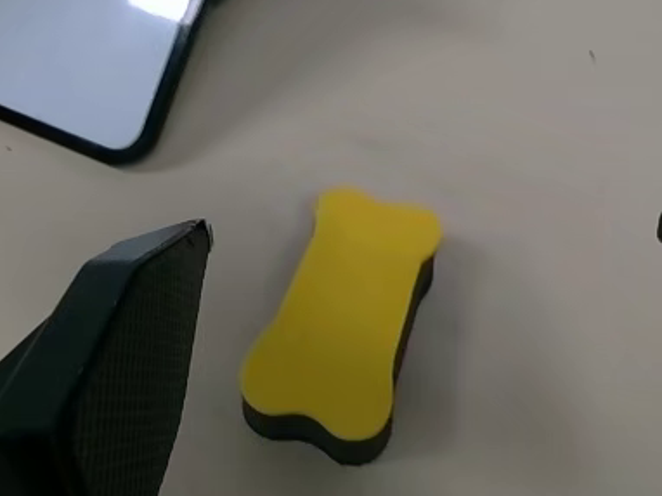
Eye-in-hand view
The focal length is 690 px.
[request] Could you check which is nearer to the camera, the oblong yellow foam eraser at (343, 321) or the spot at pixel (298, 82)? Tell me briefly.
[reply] That's the oblong yellow foam eraser at (343, 321).
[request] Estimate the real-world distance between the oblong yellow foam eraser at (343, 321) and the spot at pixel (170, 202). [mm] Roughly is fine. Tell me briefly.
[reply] About 70 mm.
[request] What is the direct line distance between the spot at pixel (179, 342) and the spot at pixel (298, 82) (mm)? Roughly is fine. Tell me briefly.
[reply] About 160 mm apart.
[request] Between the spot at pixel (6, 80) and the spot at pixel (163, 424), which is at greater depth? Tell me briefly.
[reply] The spot at pixel (6, 80) is further.
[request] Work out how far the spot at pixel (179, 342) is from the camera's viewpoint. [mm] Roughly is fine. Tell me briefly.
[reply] Roughly 92 mm from the viewpoint.
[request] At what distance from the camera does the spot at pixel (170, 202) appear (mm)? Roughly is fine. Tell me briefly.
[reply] Its depth is about 208 mm.
